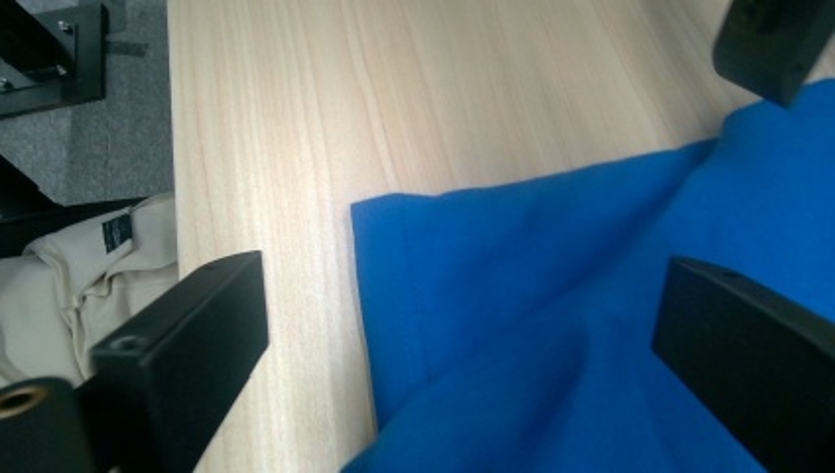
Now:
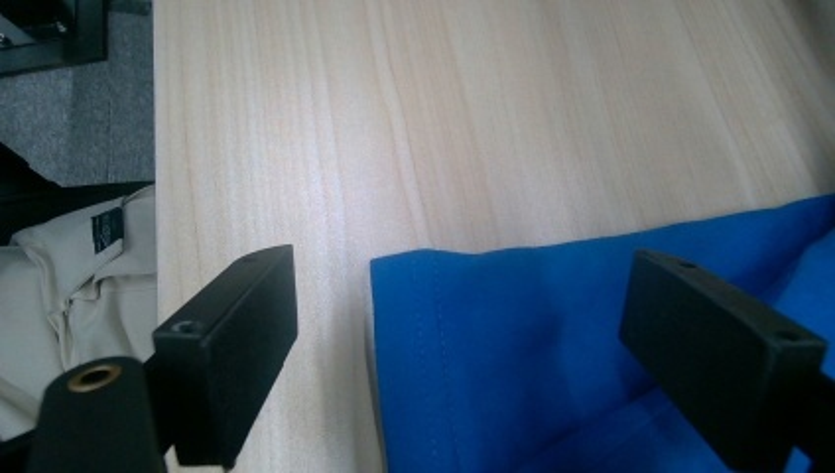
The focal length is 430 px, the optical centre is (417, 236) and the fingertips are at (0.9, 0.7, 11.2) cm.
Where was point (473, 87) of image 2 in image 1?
[431, 70]
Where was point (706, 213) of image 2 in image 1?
[620, 155]
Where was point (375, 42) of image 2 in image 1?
[350, 40]
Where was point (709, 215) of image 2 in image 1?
[623, 157]
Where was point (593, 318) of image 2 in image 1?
[531, 239]
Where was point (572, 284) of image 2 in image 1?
[513, 214]
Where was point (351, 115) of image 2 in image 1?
[333, 98]
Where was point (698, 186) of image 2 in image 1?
[613, 136]
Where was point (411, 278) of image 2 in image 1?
[384, 215]
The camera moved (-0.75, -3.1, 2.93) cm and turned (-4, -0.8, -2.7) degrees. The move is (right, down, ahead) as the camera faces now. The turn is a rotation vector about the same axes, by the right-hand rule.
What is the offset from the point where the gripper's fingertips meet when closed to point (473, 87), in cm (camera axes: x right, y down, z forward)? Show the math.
In image 1: (431, 70)
Lens distortion: small
Corrected for the turn = (431, 70) rotated by (4, 0.8, 2.7) degrees = (446, 35)
Shift in y = 35 − 87 = -52 px
Pixels from centre = 35 − 236 = -201 px
Depth = (focal length × move down − pixels from centre × move ahead) ÷ shift = (430 × (-3.1) − (-201) × 2.93) ÷ (-52) = (-1333 − (-588.93)) ÷ (-52) = -744.07 ÷ (-52) = 14.3 cm
Right of the camera = (x − centre x) × depth ÷ focal length = (473 − 417) × 14.3 ÷ 430 = 1.9 cm
Down from the camera = (y − centre y) × depth ÷ focal length = (87 − 236) × 14.3 ÷ 430 = -5.0 cm
Offset = (right, down, depth) − fingertips = (1.9, -5.0, 14.3) − (0.9, 0.7, 11.2) = (1.0, -5.7, 3.1) cm
Is that point where the fingertips would close? no
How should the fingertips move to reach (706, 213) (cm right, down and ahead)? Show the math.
In image 1: (620, 155)
Lens distortion: small
Corrected for the turn = (620, 155) rotated by (4, 0.8, 2.7) degrees = (635, 133)
Shift in y = 133 − 213 = -80 px
Pixels from centre = 133 − 236 = -103 px
Depth = (focal length × move down − pixels from centre × move ahead) ÷ shift = (430 × (-3.1) − (-103) × 2.93) ÷ (-80) = (-1333 − (-301.79)) ÷ (-80) = -1031.21 ÷ (-80) = 12.9 cm
Right of the camera = (x − centre x) × depth ÷ focal length = (706 − 417) × 12.9 ÷ 430 = 8.7 cm
Down from the camera = (y − centre y) × depth ÷ focal length = (213 − 236) × 12.9 ÷ 430 = -0.7 cm
Offset = (right, down, depth) − fingertips = (8.7, -0.7, 12.9) − (0.9, 0.7, 11.2) = (7.8, -1.4, 1.7) cm
Is that point where the fingertips would close? no
